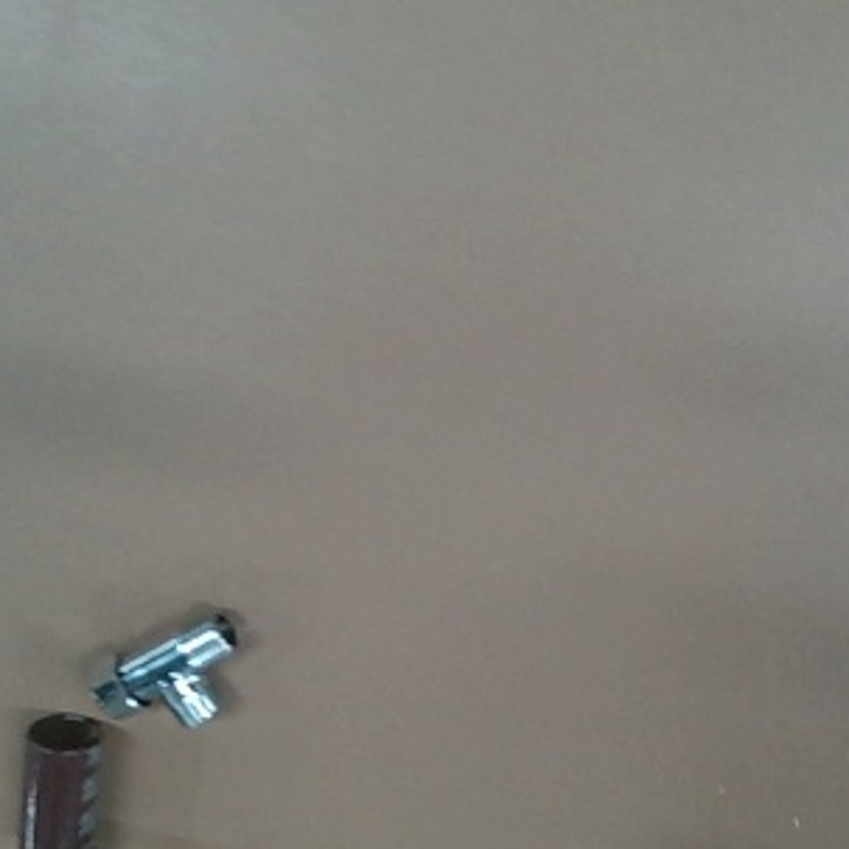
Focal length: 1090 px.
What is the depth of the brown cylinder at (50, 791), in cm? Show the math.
Physical span ≈ 2.9 cm
Endpoints: (23, 789), (99, 795)
Span in pixels = √((99 - 23)² + (795 - 789)²) = 76 px
Depth = focal length × physical span / span in pixels = 1090 × 2.9 / 76 = 41.6 cm
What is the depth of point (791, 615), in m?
0.432
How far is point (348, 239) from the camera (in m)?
0.397
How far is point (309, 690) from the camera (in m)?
0.448
